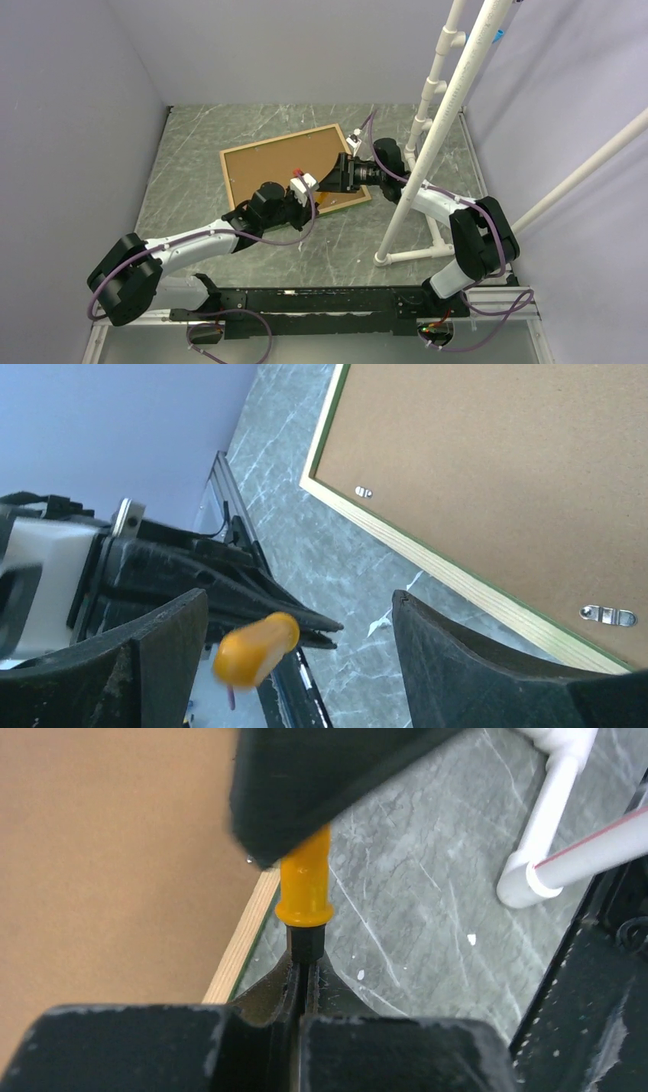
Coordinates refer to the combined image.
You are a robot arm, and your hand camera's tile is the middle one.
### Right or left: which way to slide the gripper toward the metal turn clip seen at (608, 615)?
right

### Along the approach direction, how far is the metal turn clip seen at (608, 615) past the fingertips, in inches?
0.4 inches

